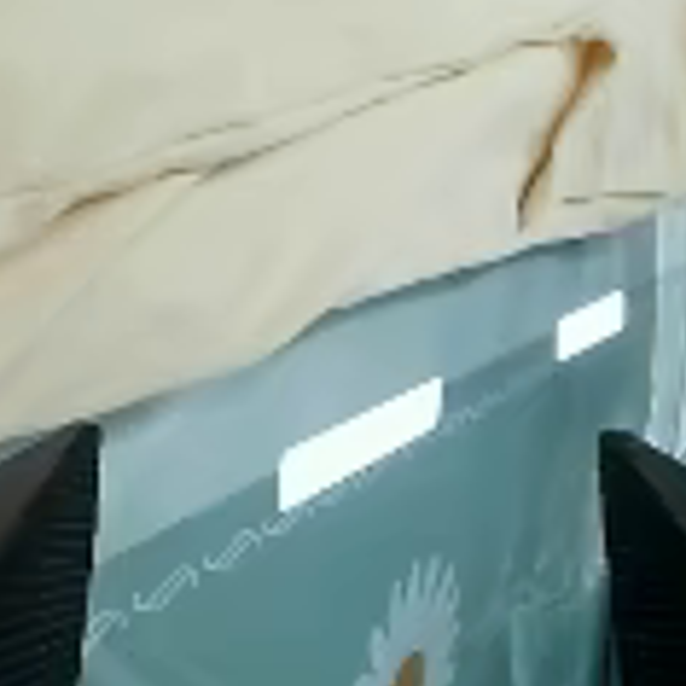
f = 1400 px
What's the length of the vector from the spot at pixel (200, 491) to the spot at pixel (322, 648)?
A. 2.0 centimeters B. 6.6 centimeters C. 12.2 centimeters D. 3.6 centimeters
C
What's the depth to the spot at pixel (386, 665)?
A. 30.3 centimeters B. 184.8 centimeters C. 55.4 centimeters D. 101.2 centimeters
C
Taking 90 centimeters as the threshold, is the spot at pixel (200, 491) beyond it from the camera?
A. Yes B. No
B
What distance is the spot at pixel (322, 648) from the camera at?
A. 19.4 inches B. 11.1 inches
A
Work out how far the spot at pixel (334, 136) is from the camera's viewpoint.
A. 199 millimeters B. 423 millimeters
B
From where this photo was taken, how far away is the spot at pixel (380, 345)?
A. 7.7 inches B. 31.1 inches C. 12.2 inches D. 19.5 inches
D
